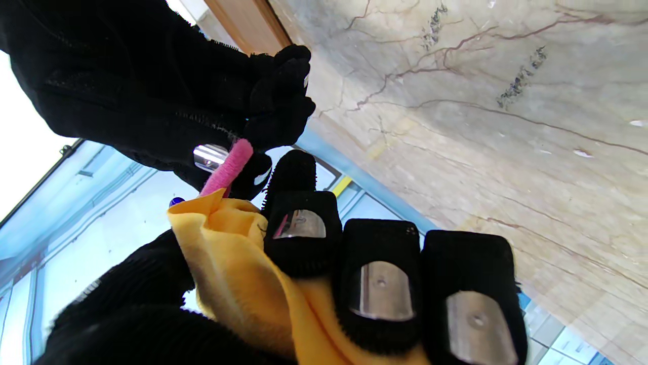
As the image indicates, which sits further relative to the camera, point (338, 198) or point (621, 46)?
point (338, 198)

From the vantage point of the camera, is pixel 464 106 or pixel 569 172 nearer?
pixel 569 172

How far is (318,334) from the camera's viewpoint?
0.261ft

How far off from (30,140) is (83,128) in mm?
1251

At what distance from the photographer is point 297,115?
153 millimetres

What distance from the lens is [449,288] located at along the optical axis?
0.08 m

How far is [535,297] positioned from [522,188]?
228 millimetres

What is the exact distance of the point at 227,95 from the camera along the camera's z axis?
164 mm

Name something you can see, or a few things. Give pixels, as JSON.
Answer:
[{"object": "brown tray", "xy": [248, 23]}, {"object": "pink band", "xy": [228, 165]}]

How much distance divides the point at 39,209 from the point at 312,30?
3.872 ft

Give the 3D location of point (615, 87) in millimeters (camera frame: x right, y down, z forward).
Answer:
(119, -41, 108)

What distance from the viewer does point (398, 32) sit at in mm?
179

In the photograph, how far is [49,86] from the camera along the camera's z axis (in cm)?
10.1

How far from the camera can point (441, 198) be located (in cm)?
34.3

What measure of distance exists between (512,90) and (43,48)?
0.696 feet

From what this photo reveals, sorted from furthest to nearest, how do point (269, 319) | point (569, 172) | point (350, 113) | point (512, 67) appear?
point (350, 113), point (569, 172), point (512, 67), point (269, 319)

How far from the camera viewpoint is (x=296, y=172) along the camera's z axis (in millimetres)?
141

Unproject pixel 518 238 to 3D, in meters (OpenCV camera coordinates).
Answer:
(0.193, 0.044, 0.264)
